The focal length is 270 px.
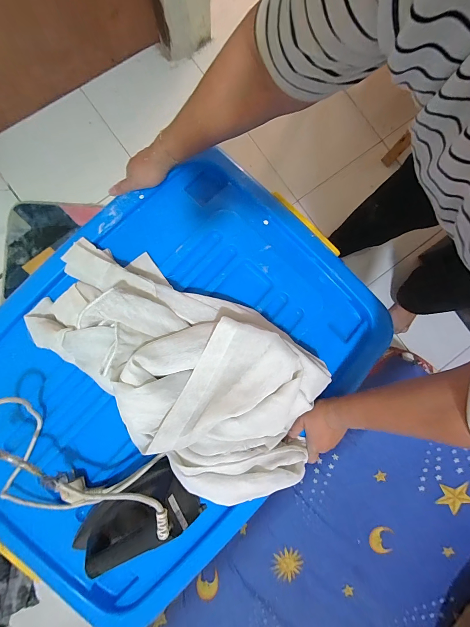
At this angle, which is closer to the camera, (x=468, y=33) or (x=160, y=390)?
(x=468, y=33)

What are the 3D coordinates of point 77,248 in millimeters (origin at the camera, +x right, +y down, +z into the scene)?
(-258, -106, 447)

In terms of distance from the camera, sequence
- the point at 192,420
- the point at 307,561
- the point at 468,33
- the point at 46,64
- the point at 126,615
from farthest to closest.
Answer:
1. the point at 46,64
2. the point at 307,561
3. the point at 126,615
4. the point at 192,420
5. the point at 468,33

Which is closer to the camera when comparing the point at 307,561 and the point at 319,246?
the point at 319,246

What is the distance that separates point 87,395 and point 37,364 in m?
0.101

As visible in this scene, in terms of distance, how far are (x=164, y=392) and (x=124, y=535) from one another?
0.203m

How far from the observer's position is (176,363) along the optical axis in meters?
0.384

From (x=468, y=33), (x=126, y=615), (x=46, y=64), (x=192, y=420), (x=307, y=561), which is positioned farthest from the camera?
(x=46, y=64)

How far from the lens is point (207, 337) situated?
1.299 ft

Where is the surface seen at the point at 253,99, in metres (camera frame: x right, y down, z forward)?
(0.023, -0.260, 0.332)

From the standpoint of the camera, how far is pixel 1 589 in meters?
0.818

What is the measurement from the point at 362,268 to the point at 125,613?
116.6 centimetres

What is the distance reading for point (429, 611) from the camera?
64.1cm

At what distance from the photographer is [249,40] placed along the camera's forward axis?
0.294 m

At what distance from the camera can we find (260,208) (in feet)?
1.689

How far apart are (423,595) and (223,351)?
814 millimetres

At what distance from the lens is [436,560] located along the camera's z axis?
2.080 ft

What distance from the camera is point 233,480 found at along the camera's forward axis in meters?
0.409

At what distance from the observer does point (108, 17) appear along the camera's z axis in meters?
0.845

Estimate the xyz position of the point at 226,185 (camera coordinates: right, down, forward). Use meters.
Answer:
(-0.016, -0.240, 0.512)

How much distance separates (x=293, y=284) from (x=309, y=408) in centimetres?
21.7

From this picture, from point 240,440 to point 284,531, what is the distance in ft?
1.360

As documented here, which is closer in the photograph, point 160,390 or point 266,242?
point 160,390
